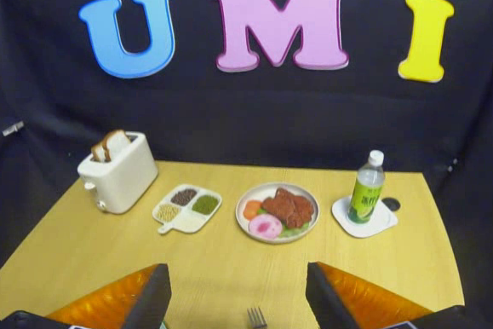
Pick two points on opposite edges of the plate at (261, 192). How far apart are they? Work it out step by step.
Actual span ≈ 21.1 cm
Opposite edges: (235, 213), (319, 213)
Apparent span = 319 − 235 = 84 px
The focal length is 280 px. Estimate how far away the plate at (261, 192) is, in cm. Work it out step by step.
Depth = focal length × actual span / apparent span = 280 × 21.1 / 84 = 70.3 cm
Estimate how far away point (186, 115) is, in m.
0.841
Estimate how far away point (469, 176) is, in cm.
72.6
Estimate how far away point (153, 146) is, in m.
0.944
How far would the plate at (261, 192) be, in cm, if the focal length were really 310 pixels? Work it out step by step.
Depth = focal length × actual span / apparent span = 310 × 21.1 / 84 = 77.9 cm
